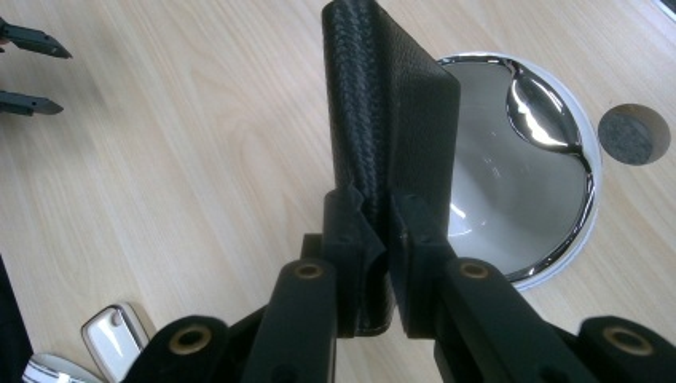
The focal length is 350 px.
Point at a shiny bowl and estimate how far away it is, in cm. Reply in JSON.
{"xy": [517, 184], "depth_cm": 23.5}
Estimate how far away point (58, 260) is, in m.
0.308
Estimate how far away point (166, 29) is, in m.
0.335
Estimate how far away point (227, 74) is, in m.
0.314
